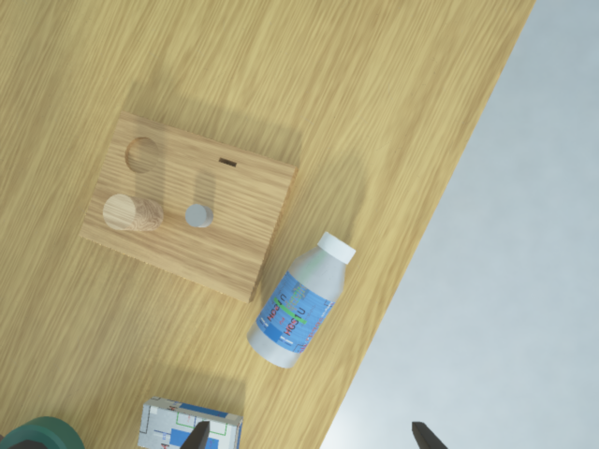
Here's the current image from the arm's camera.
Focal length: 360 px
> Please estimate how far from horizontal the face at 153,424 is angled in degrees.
0
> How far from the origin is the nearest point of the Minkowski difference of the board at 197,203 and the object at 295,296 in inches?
0.6
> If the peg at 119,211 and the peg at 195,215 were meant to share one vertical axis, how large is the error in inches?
2.1
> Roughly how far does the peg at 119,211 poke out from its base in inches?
1.7
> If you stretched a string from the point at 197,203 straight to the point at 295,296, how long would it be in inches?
5.0
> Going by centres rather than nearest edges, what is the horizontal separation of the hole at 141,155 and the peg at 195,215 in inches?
3.4
